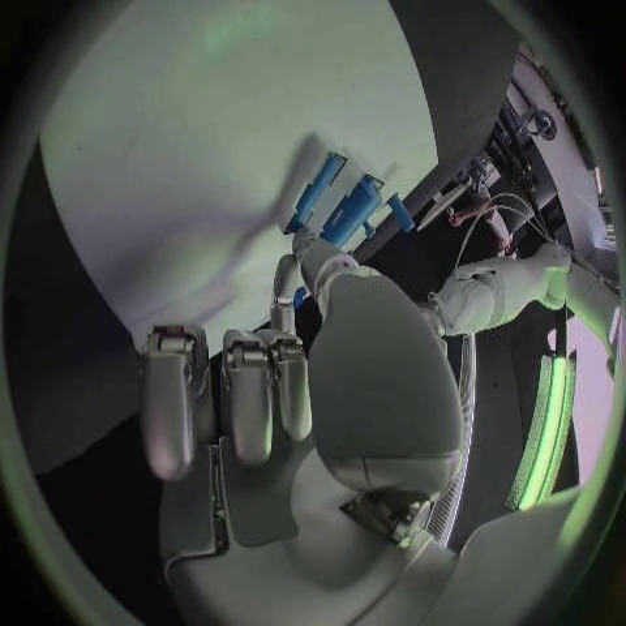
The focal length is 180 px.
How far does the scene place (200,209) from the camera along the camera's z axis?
71 millimetres

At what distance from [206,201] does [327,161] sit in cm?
6.6

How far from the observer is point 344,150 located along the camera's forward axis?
0.097m

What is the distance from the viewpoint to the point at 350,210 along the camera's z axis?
11.9 centimetres

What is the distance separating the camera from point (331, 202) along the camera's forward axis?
116 millimetres

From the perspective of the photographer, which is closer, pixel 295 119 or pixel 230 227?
pixel 295 119

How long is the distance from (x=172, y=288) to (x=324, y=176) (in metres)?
0.114

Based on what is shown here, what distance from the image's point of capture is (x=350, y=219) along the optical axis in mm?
124

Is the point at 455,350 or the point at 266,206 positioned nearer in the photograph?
the point at 266,206

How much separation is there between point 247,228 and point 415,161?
8.15 inches

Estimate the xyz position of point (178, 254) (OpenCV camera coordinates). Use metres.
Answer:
(-0.074, -0.026, 0.082)

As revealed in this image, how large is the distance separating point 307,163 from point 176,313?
0.135m

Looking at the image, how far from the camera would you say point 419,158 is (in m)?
0.161

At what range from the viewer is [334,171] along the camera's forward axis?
3.62 inches

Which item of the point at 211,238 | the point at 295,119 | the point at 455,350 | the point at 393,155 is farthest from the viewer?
the point at 455,350

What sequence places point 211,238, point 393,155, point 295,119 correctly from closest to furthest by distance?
point 295,119, point 211,238, point 393,155

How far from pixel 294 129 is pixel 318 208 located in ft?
0.178

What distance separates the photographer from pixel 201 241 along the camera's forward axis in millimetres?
88

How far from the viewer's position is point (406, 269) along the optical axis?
1.576 m

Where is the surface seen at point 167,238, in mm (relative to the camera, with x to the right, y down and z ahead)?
(-70, -29, 68)

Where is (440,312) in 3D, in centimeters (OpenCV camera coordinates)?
(26.6, 0.1, 29.7)

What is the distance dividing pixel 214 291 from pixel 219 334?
114 millimetres
